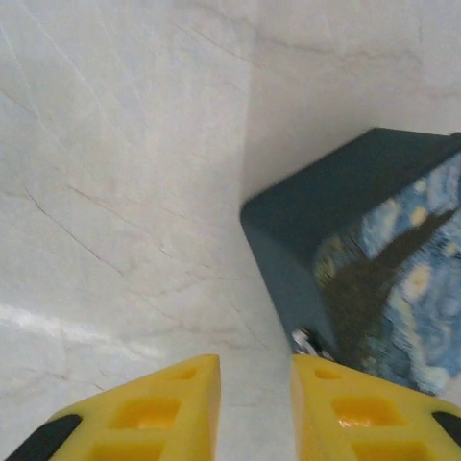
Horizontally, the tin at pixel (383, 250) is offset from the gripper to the right.
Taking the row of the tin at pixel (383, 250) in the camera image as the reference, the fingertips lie below it.
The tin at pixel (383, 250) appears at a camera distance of 19 cm.
